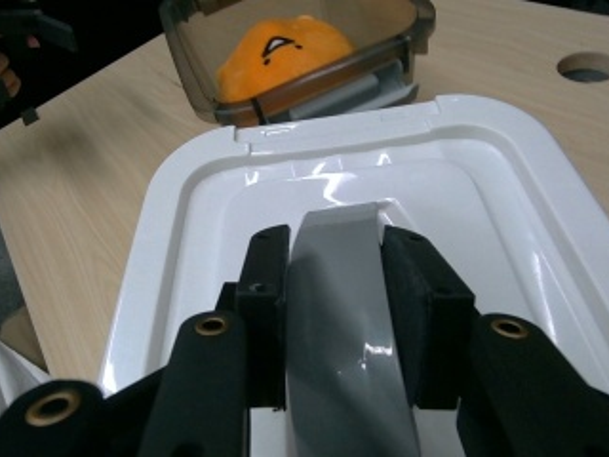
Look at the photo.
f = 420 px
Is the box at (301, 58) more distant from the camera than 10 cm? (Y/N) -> Y
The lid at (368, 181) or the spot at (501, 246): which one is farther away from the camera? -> Farther: the lid at (368, 181)
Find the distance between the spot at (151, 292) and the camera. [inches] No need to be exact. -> Its depth is about 5 in.
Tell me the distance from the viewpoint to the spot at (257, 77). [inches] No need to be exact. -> Maybe 12 in.
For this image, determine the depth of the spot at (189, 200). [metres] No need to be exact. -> Its depth is about 0.17 m.
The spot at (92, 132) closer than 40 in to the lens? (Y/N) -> Y
